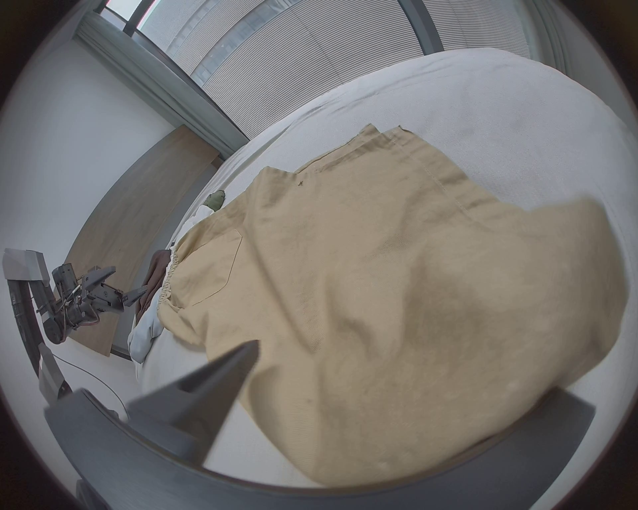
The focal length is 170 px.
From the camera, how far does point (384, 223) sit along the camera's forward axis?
115 millimetres

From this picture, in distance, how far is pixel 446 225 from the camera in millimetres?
90

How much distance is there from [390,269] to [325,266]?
44 mm

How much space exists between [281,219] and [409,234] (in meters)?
0.11

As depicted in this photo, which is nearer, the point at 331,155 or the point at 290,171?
the point at 331,155

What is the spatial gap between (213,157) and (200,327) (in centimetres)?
142.4

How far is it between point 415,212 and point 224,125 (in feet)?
4.63

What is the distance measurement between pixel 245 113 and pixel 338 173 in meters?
1.32

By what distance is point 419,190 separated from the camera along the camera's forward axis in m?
0.11

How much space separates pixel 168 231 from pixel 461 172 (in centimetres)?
119.1

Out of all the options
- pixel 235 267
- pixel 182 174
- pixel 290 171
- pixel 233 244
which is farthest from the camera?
pixel 182 174

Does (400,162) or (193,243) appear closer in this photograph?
(400,162)

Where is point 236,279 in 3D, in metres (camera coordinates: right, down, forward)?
(-0.093, 0.026, 0.183)

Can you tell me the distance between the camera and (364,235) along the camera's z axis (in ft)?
0.39

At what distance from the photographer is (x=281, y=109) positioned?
0.92 metres

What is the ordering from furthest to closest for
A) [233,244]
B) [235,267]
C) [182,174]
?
[182,174], [233,244], [235,267]

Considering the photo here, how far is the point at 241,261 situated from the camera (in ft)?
0.65

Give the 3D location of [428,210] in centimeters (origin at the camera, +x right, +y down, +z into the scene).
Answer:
(7.2, -3.0, 9.9)

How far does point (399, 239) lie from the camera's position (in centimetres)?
10.4

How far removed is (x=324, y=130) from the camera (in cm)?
30.5

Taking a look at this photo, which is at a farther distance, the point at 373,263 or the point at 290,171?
the point at 290,171

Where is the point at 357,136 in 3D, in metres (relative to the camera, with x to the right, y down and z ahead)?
(0.050, -0.152, 0.191)

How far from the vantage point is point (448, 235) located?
0.284 ft
